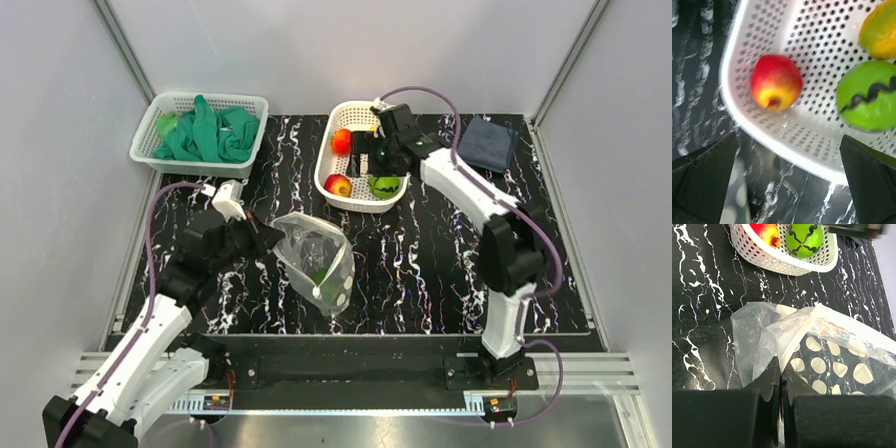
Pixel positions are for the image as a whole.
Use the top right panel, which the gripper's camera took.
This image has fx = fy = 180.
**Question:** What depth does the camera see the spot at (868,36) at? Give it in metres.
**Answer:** approximately 0.195 metres

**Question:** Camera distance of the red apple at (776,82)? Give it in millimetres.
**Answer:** approximately 221 millimetres

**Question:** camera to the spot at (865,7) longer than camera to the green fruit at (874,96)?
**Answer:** yes

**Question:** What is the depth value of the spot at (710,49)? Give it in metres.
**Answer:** approximately 0.342 metres

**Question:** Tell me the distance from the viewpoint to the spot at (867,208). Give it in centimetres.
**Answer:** approximately 9.5 centimetres

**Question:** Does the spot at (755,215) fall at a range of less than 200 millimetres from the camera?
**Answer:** no

